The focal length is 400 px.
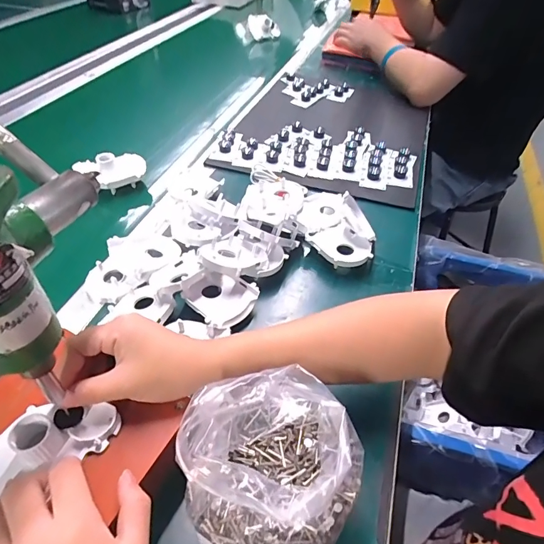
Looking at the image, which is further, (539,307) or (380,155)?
(380,155)

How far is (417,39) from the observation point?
1094 millimetres

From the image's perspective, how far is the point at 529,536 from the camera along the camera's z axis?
0.678 ft

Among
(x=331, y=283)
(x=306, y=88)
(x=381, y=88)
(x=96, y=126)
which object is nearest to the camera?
(x=331, y=283)

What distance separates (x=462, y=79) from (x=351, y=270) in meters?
0.571

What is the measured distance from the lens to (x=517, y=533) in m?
0.213

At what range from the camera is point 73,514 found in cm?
22.4

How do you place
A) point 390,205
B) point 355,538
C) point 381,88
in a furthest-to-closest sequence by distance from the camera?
point 381,88
point 390,205
point 355,538

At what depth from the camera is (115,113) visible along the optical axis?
4.099 ft

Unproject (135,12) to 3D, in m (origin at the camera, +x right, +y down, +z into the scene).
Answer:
(-0.448, -0.851, 1.316)

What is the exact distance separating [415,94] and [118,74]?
33.56 inches

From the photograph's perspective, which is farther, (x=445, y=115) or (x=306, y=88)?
(x=445, y=115)

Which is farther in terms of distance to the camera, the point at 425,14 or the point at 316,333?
the point at 425,14

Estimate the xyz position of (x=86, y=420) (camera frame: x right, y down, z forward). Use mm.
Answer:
(-140, 112, 302)

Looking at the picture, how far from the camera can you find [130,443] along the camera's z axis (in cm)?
29.5

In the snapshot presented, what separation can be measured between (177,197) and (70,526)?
44.2 cm

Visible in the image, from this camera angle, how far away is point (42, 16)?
1.345 m

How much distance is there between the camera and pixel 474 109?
3.307 ft

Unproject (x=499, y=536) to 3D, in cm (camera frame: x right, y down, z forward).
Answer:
(12.7, 14.8, 22.5)

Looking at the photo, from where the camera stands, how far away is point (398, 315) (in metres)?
0.343

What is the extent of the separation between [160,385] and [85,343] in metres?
0.063

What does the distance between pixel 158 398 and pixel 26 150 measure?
19.2 centimetres

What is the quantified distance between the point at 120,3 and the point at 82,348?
54.56 inches
